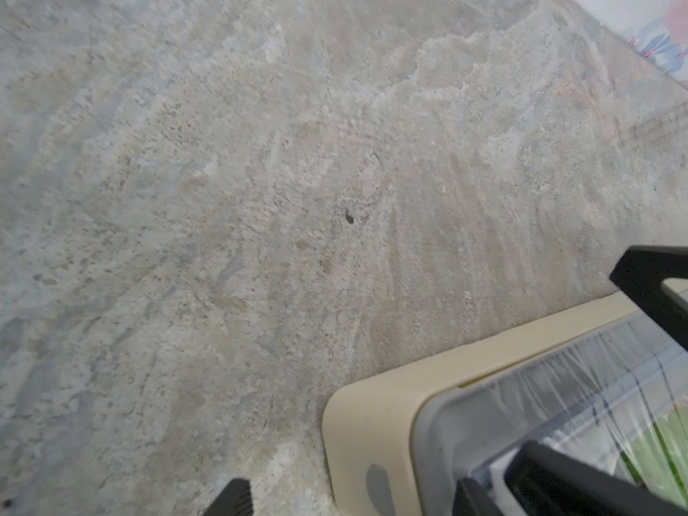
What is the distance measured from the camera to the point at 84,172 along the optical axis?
124mm

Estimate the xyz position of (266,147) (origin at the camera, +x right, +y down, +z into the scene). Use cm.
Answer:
(-3.3, -4.3, 15.9)

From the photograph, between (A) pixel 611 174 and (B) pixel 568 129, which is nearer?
(B) pixel 568 129

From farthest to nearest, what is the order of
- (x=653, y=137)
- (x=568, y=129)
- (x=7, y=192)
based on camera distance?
(x=653, y=137) > (x=568, y=129) > (x=7, y=192)

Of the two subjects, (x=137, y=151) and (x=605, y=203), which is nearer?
(x=137, y=151)

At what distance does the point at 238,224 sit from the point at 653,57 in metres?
0.64

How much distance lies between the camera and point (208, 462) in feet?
0.40

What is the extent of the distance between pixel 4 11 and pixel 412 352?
0.621 ft

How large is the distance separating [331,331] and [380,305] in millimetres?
28

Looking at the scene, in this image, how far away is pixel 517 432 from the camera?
0.11m

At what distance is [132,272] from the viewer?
0.407ft

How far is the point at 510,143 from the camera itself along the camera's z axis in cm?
25.4

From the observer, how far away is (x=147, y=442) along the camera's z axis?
0.11 m

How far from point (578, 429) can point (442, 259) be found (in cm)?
9.9

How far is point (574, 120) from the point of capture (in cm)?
31.2

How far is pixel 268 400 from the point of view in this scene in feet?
0.44

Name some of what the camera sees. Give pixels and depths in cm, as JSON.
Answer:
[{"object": "plastic wrap", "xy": [568, 372], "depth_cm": 13.0}]

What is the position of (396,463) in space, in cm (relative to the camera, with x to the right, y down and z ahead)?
(1.5, 5.4, 9.8)
